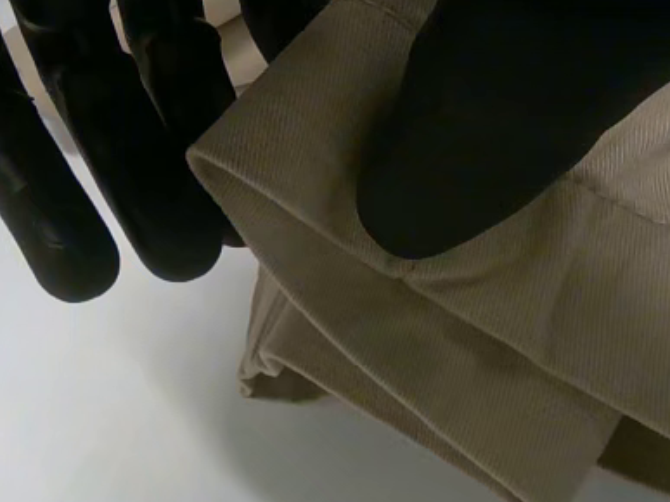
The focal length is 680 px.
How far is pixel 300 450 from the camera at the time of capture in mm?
178

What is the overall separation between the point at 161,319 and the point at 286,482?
3.30 inches

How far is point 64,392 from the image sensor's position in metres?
0.237

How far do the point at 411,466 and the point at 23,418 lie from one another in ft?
0.514

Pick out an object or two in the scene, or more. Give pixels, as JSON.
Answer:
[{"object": "doubled hem", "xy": [457, 317]}]

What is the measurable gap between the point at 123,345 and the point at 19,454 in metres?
0.055

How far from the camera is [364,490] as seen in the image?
164mm

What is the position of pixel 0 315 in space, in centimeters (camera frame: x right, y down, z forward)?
(-15.0, 2.9, 28.8)

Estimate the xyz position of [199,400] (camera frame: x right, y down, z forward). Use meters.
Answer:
(-0.041, 0.046, 0.203)

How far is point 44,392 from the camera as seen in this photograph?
243 mm

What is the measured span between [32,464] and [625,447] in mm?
186

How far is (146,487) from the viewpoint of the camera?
195 millimetres

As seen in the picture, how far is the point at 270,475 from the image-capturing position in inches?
7.01

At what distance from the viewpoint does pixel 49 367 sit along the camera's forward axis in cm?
24.9

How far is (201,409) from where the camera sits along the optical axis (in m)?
0.201
